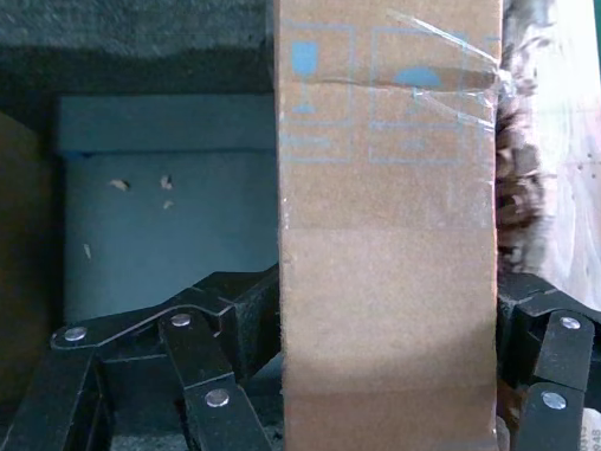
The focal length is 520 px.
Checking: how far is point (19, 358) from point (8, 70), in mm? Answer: 198 millimeters
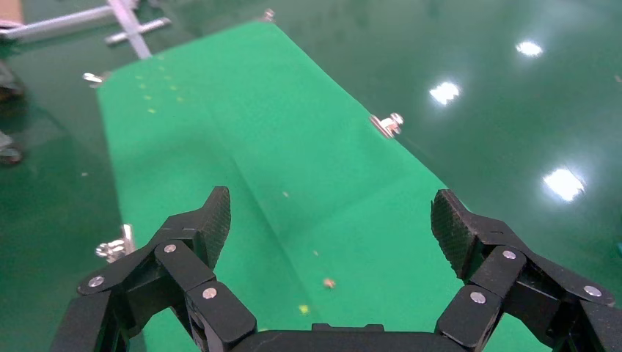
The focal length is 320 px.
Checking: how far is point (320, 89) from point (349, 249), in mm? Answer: 440 millimeters
